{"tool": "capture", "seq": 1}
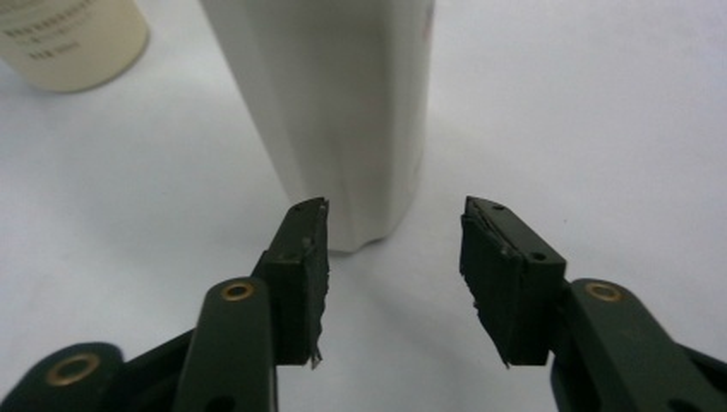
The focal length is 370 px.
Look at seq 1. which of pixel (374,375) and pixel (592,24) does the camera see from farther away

Pixel (592,24)

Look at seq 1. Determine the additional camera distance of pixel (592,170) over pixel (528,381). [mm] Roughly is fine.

About 38mm

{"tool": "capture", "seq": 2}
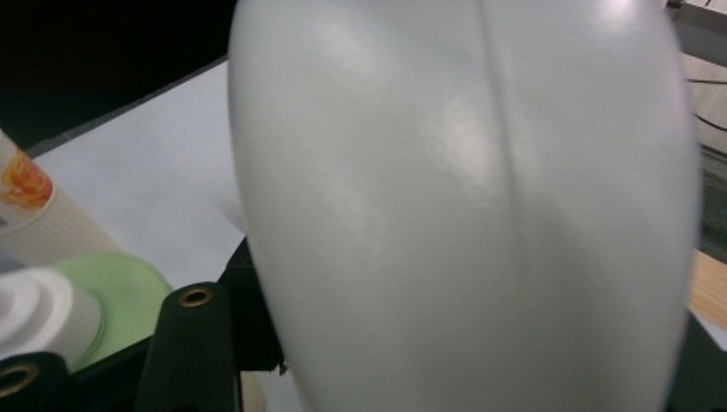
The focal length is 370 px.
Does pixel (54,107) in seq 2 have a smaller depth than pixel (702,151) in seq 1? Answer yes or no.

No

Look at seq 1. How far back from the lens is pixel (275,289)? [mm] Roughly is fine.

About 73mm

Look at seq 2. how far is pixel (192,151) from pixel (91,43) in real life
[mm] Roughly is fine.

About 1097mm

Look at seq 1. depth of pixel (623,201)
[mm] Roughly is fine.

About 162mm

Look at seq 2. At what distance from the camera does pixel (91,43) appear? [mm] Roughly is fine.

About 1192mm

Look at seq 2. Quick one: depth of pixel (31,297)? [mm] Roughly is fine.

About 115mm

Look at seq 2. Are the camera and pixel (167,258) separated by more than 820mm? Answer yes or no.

No

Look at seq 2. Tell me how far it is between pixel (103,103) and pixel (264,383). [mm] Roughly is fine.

About 1420mm

